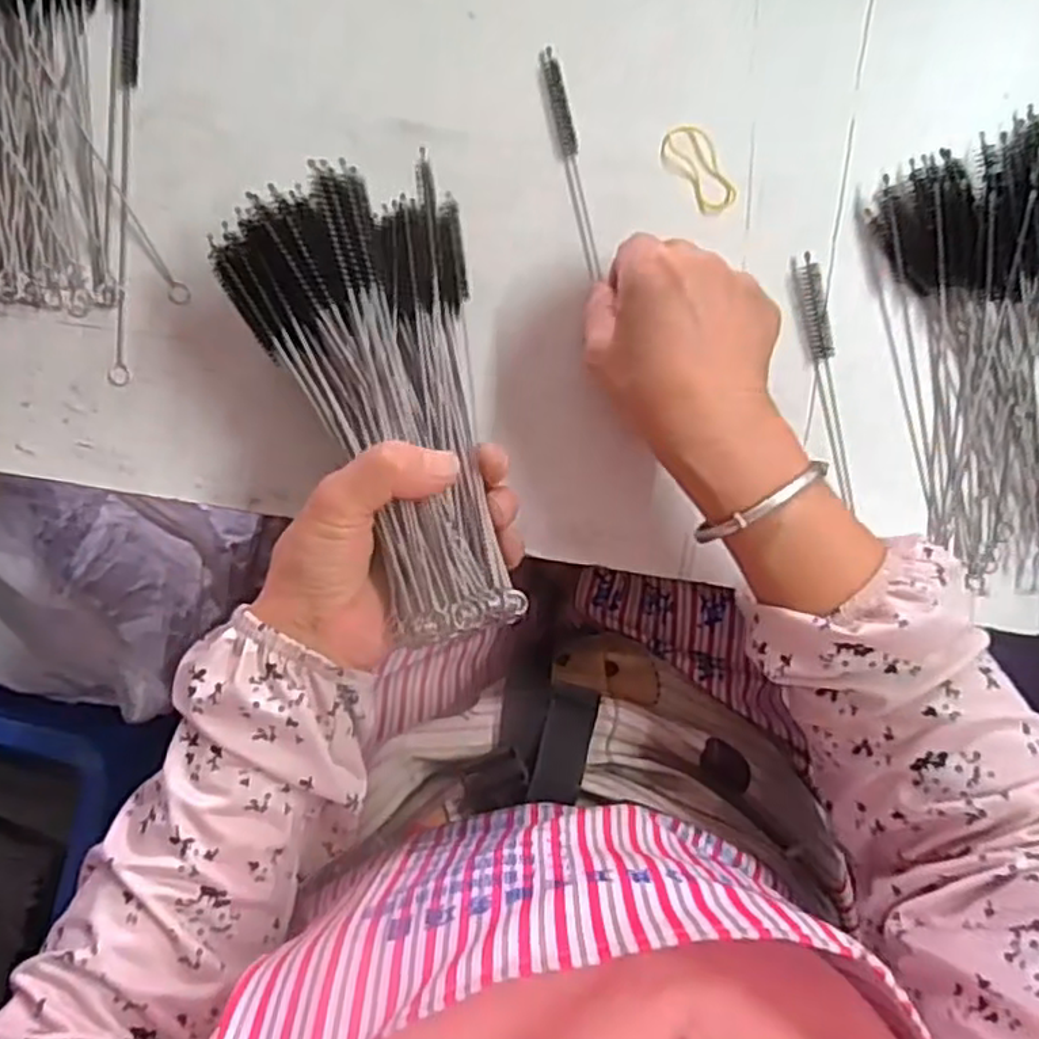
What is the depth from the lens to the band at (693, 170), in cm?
42.4
